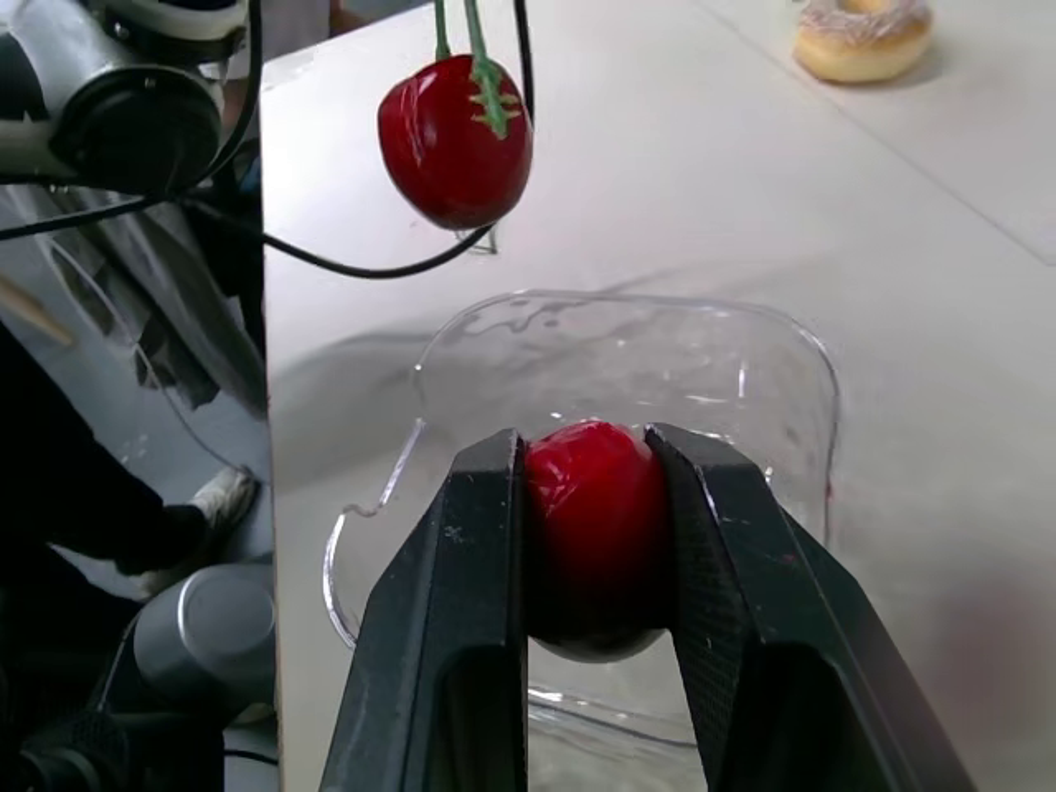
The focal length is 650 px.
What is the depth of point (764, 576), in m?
0.061
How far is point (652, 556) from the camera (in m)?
0.079
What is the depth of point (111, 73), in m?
0.251
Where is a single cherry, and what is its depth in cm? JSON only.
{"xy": [594, 525], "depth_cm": 7.7}
